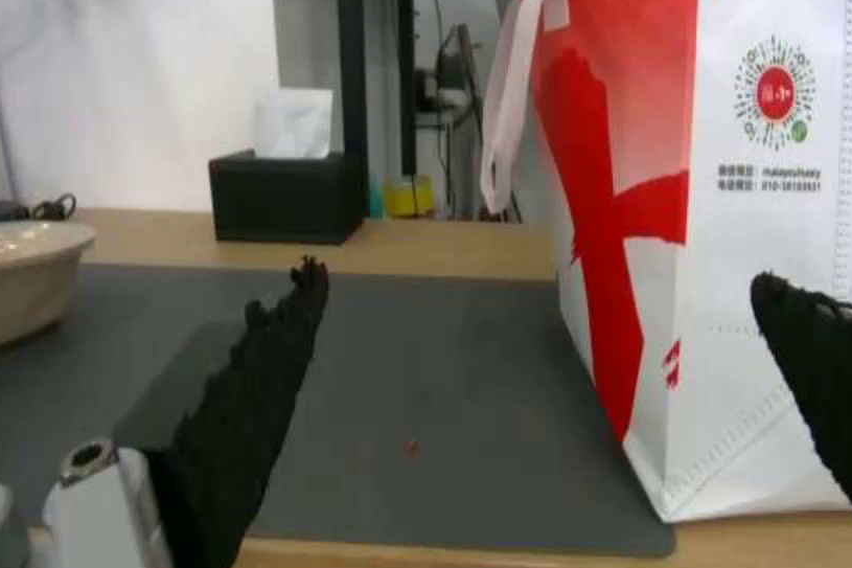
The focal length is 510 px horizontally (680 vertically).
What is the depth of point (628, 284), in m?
0.317
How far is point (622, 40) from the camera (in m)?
0.299
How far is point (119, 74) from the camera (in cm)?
90.7
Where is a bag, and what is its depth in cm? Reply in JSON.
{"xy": [778, 219], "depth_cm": 28.6}
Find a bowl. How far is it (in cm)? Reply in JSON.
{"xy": [31, 268], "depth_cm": 46.8}
